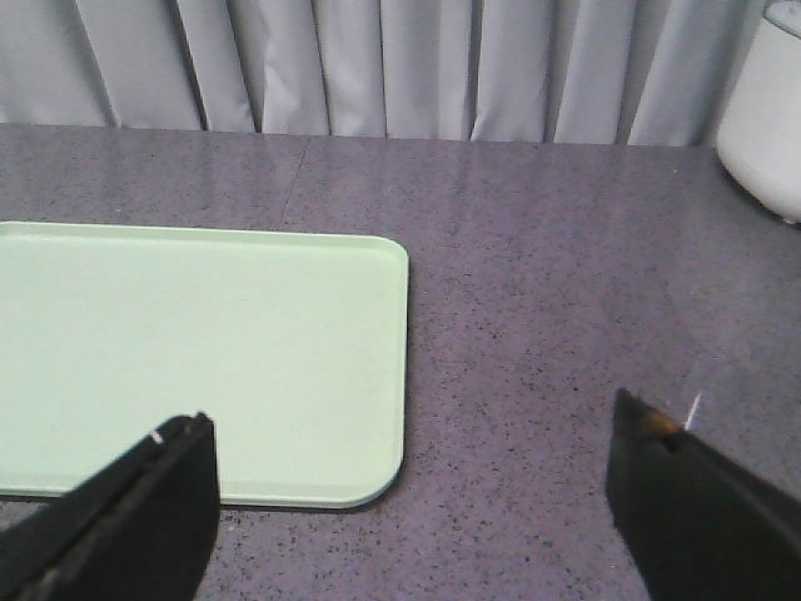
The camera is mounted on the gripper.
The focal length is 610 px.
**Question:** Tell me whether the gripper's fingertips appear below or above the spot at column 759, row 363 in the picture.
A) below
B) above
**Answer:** A) below

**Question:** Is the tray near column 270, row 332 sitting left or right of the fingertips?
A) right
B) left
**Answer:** B) left

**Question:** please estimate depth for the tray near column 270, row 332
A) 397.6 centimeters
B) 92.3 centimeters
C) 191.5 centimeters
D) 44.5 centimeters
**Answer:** D) 44.5 centimeters

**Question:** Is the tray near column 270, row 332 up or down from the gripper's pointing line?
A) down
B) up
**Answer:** A) down

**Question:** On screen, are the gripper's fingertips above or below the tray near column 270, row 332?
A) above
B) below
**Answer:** B) below

